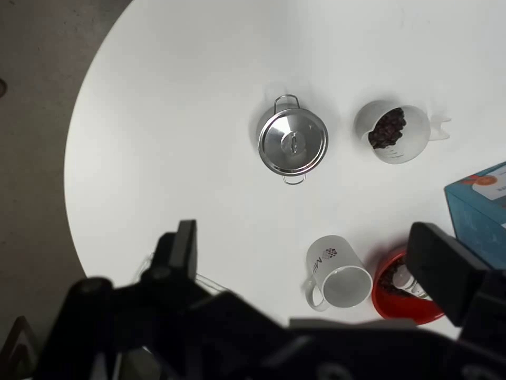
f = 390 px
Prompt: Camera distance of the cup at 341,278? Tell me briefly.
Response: The cup at 341,278 sits 67.2 centimeters from the camera.

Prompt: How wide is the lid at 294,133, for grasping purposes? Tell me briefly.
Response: The real width of the lid at 294,133 is roughly 9.7 centimeters.

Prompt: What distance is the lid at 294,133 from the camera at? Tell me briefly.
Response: Relative to the camera, the lid at 294,133 sits at a depth of 55.6 centimeters.

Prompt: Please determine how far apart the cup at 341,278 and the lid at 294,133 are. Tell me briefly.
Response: The straight-line distance between the cup at 341,278 and the lid at 294,133 is 28.1 centimeters.

